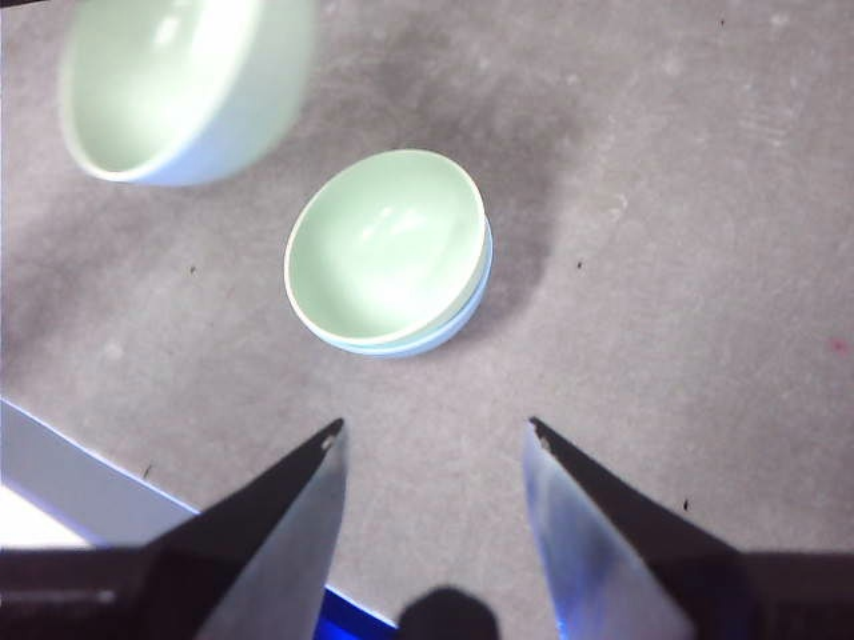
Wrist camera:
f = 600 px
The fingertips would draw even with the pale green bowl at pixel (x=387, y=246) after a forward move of 12.1 in.
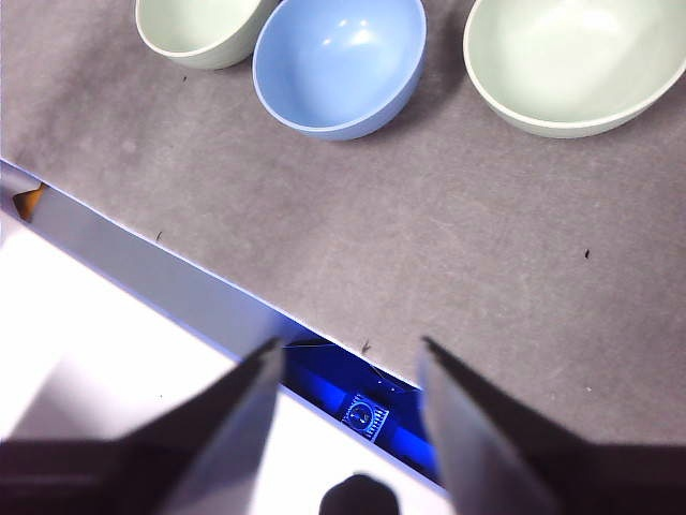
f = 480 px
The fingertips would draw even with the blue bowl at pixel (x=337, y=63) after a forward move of 13.1 in.
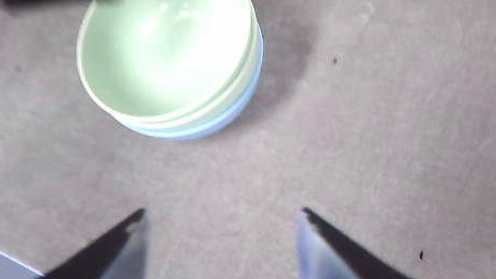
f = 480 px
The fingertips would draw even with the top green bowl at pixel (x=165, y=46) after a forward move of 11.4 in.
